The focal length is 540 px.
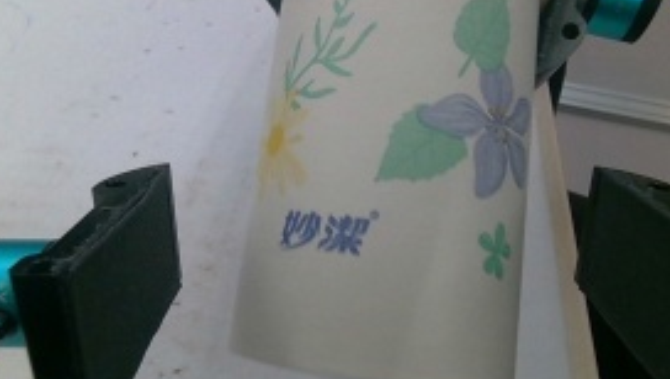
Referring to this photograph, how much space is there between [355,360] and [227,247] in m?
0.149

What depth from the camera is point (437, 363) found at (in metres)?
0.089

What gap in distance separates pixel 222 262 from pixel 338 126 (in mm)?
144

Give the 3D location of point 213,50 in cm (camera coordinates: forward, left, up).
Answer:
(31.4, 7.2, 8.2)

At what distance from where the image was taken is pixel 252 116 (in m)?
0.280

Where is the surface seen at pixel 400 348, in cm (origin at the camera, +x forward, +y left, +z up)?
(8.8, -1.1, -2.6)

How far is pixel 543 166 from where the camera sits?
266mm

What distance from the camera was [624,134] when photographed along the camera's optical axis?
3.585ft

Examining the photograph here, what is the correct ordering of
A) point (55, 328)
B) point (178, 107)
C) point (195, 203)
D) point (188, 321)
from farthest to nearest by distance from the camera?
point (178, 107) > point (195, 203) > point (188, 321) > point (55, 328)

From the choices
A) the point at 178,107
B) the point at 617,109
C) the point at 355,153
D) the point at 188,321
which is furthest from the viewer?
the point at 617,109

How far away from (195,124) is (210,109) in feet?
0.042

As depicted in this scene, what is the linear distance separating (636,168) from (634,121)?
0.440 feet

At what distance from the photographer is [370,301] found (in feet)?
0.286

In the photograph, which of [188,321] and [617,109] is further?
[617,109]

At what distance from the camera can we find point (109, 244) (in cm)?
7.9

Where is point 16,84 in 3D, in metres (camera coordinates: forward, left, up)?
(0.289, 0.175, 0.057)

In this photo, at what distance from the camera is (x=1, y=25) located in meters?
0.322

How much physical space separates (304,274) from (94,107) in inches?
9.08

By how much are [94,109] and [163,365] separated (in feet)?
0.491

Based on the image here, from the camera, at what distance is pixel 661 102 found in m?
1.150

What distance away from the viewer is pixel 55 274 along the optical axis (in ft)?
0.221

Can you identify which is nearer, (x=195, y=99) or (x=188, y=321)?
(x=188, y=321)

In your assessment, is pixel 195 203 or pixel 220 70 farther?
pixel 220 70
